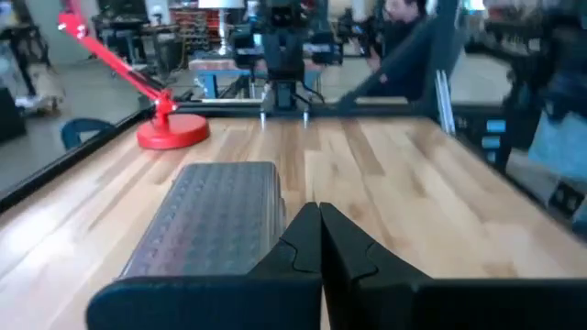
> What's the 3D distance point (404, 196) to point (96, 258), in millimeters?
Approx. 393 millimeters
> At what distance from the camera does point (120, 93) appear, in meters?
Approx. 3.329 meters
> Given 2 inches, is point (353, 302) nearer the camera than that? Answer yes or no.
No
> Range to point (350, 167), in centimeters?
Approx. 50.7 centimeters
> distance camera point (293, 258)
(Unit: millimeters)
Approx. 66 millimeters
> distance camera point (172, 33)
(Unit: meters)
Approx. 3.697 meters
